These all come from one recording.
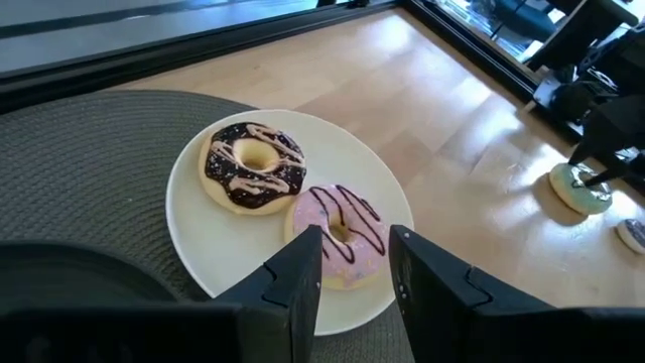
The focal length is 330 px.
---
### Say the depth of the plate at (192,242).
20.9 centimetres

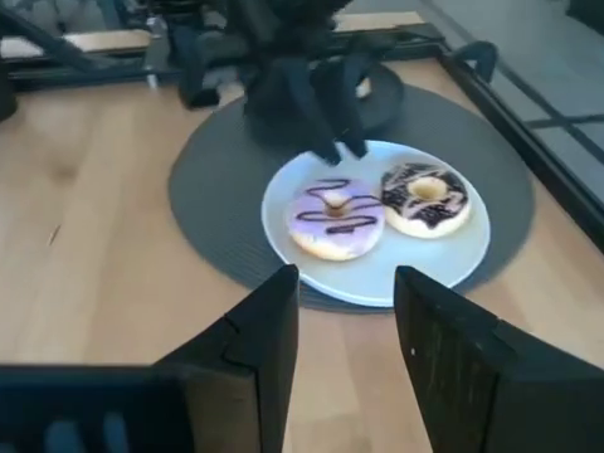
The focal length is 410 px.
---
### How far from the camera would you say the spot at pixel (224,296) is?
32.5 centimetres

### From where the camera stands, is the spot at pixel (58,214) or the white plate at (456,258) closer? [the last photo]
The white plate at (456,258)

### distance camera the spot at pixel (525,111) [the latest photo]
217.1 centimetres

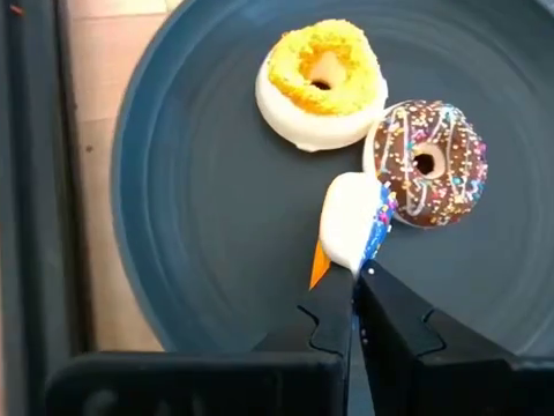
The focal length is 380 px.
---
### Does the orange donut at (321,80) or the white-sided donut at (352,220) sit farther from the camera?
The orange donut

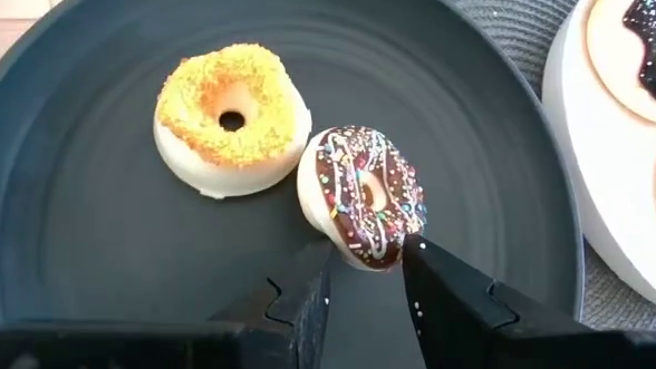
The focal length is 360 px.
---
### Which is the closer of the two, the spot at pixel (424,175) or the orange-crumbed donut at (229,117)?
The orange-crumbed donut at (229,117)

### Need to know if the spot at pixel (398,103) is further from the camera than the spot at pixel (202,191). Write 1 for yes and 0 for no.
1

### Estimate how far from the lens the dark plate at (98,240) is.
10.4 centimetres

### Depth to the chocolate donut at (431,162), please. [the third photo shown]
13.6 centimetres

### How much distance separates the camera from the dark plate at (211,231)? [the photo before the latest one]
13.2 centimetres

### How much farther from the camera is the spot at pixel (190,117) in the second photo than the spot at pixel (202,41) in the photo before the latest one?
36.0 centimetres

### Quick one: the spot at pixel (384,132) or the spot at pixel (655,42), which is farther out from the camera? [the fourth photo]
The spot at pixel (655,42)

